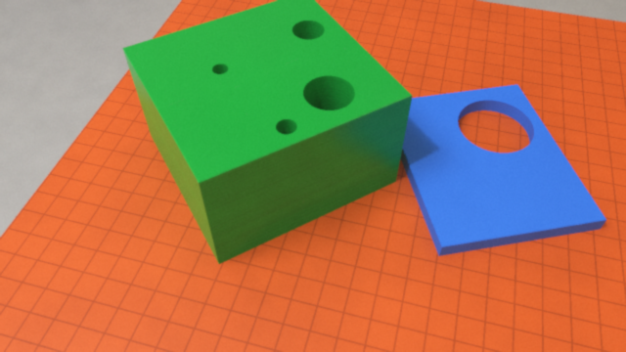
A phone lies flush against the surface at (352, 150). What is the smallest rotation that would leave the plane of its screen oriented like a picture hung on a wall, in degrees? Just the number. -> 0
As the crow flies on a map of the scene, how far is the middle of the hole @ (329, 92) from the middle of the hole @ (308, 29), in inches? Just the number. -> 2
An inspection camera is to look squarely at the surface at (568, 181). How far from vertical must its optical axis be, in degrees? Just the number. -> 0
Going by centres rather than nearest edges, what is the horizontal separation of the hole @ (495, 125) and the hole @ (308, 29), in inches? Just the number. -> 5
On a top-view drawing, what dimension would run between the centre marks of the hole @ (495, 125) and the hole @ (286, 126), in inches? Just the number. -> 6
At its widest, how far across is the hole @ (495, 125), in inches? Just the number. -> 2
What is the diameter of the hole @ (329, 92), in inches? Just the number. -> 1
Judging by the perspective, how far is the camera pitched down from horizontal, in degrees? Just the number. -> 50
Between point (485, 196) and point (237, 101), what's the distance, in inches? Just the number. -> 6
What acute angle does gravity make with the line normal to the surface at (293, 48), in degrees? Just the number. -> 0
